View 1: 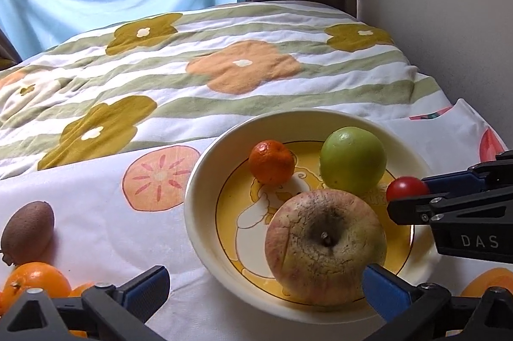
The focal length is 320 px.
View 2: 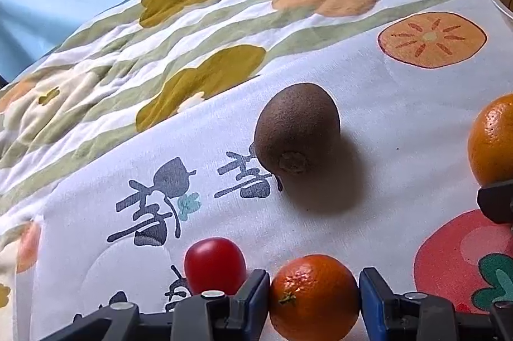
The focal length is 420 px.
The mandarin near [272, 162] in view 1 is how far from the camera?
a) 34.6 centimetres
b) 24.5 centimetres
b) 24.5 centimetres
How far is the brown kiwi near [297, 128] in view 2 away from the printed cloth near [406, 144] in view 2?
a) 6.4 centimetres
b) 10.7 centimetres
a) 6.4 centimetres
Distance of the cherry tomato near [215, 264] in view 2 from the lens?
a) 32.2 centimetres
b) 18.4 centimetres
b) 18.4 centimetres
